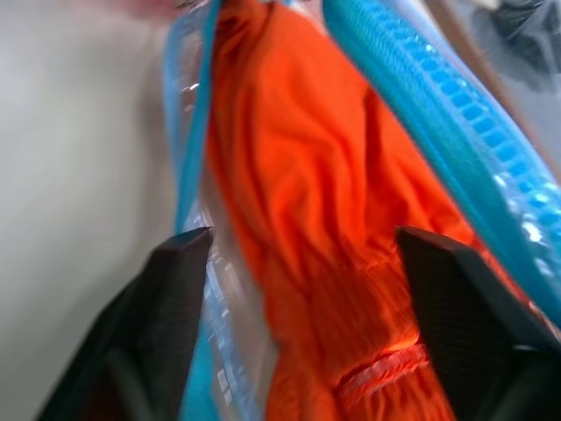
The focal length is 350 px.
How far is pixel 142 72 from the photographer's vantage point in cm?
16.5

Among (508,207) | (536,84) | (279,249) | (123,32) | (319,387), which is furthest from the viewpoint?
(536,84)

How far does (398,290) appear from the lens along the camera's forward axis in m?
0.106

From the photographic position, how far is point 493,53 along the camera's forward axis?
16.27 inches

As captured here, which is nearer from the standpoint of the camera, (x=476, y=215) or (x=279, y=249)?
(x=476, y=215)

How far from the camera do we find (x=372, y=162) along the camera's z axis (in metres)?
0.145

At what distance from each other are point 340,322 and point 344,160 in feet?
0.204

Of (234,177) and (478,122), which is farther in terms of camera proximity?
(234,177)

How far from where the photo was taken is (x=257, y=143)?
0.405 ft

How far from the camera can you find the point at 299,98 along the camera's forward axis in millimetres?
132

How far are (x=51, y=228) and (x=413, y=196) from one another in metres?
0.133

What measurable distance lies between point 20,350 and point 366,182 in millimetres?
129

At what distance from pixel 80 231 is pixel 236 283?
0.187 ft

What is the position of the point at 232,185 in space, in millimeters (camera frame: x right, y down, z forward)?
(-15, -9, 124)

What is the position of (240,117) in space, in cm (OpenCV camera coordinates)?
(-1.2, -3.3, 12.5)

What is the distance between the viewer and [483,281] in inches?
2.59

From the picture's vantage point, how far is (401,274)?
4.12 inches
